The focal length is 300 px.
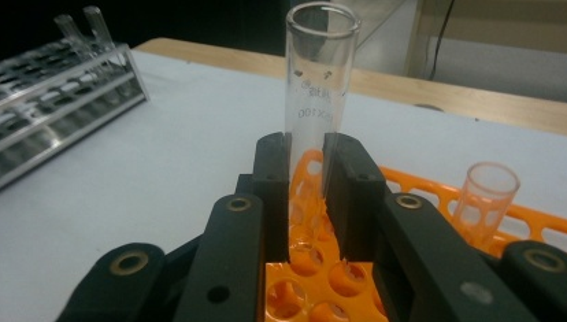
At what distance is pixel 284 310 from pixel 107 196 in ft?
0.678

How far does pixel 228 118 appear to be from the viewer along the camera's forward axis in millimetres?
342

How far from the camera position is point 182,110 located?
1.190 feet

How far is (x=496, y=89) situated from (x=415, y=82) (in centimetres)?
149.6

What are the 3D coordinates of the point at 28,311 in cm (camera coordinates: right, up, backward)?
(-16.8, -9.9, -19.6)

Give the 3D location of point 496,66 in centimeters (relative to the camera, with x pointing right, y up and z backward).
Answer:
(124.1, 55.1, -171.7)

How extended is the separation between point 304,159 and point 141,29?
1109mm

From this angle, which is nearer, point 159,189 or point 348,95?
point 159,189

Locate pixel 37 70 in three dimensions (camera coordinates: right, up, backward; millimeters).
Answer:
(-252, 93, -304)

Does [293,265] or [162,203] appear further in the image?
[162,203]

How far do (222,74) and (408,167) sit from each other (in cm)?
28.6

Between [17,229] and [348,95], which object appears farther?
[348,95]

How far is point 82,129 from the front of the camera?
0.327 metres

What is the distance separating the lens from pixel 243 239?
0.061 metres

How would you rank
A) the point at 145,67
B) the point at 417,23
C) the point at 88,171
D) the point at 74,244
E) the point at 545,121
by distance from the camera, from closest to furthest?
the point at 74,244
the point at 88,171
the point at 545,121
the point at 145,67
the point at 417,23

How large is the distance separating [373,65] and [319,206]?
1.964 meters

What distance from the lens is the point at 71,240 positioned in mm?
234

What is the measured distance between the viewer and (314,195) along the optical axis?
9.2cm

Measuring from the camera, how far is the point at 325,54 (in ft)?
0.213

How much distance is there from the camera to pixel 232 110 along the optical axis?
352mm

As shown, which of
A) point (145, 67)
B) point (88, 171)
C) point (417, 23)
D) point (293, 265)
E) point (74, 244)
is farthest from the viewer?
point (417, 23)

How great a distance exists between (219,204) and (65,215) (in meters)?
0.252

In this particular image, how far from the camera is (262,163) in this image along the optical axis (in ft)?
0.281
